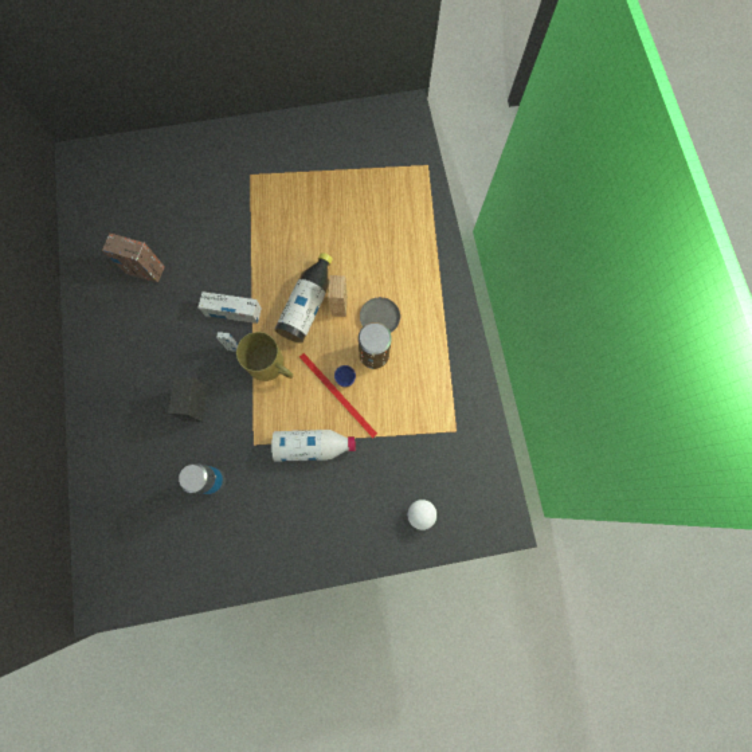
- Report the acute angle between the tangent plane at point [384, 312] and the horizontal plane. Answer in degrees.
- 1°
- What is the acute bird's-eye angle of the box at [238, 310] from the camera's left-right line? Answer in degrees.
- 8°
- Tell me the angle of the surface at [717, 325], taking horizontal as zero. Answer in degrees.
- 90°
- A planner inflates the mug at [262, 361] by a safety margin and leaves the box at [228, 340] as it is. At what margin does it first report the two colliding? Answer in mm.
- 25mm
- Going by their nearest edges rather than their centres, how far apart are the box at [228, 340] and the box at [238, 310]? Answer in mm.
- 57mm
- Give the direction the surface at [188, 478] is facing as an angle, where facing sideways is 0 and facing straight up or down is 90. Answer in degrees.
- 90°
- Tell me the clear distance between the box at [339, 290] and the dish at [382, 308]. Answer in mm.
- 30mm
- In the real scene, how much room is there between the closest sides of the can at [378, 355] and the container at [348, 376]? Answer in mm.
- 26mm
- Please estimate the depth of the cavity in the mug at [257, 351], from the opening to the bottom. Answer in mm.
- 87mm
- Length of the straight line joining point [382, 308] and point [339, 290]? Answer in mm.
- 140mm
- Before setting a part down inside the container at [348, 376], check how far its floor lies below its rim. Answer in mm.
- 19mm
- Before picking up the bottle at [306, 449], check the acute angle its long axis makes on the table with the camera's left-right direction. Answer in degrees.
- 2°
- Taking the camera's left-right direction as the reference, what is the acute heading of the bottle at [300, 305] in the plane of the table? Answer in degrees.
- 68°
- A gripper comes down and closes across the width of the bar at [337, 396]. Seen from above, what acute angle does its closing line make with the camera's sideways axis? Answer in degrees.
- 45°
